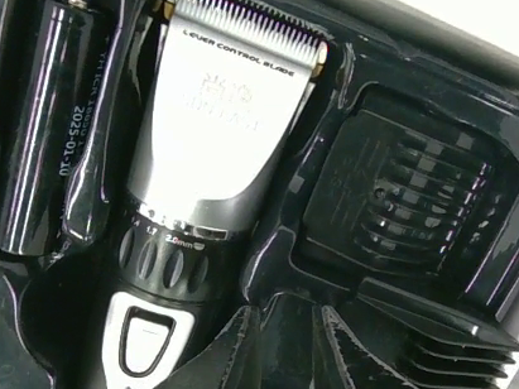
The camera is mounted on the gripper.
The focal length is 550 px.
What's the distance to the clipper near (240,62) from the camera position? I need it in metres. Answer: Approx. 0.141 metres.
